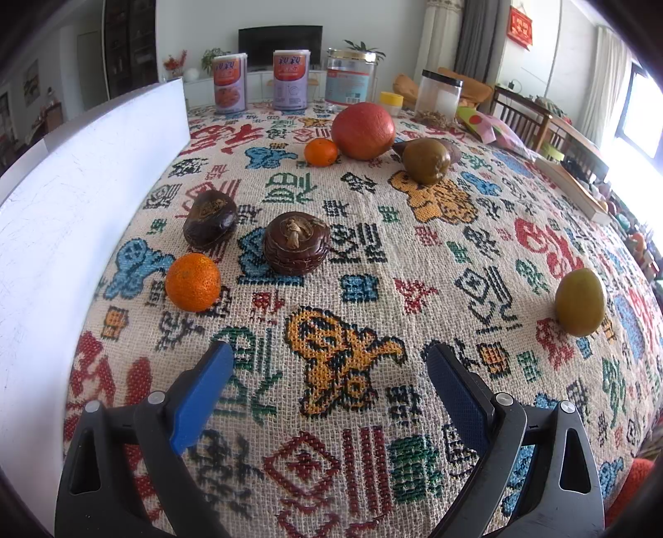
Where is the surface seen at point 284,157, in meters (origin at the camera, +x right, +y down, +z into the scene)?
(-0.047, -0.126, 0.254)

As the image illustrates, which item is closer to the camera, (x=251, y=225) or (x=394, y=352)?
(x=394, y=352)

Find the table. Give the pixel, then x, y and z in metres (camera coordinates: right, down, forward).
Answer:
(414,265), at (0.058, -0.006, 0.165)

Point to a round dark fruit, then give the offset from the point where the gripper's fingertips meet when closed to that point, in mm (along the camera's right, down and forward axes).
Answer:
(296, 243), offset (-17, -51, 8)

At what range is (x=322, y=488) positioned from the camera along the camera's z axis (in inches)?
3.09

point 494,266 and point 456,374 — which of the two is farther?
point 494,266

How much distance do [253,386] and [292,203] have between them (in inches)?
5.56

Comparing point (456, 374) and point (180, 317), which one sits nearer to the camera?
point (456, 374)

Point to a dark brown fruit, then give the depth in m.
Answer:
(210, 219), 0.144 m

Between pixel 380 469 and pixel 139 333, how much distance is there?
14.3 centimetres

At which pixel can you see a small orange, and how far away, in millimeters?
(193, 282), 116 millimeters

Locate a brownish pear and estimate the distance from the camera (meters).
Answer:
(426, 160), 0.216 meters

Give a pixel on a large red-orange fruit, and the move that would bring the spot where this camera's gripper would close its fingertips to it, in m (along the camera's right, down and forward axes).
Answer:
[363,130], offset (0.035, -0.175, 0.092)

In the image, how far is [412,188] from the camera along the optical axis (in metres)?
0.232

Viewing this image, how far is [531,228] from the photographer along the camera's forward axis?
0.722 feet

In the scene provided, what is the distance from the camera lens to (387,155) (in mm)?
279

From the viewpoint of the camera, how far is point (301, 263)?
13.9cm

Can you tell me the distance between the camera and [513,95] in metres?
1.338

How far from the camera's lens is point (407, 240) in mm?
180

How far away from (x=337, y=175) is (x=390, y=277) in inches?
5.07

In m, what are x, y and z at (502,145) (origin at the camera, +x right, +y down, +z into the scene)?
(0.377, -0.278, 0.408)

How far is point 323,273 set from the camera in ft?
0.506

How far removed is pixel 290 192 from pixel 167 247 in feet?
0.360
